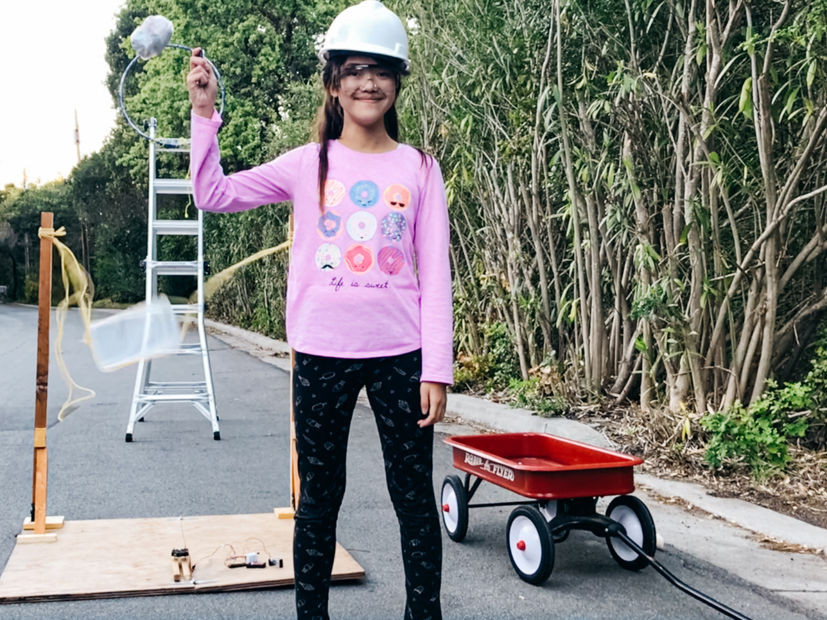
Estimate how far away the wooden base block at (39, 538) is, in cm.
404.7
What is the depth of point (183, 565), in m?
3.623
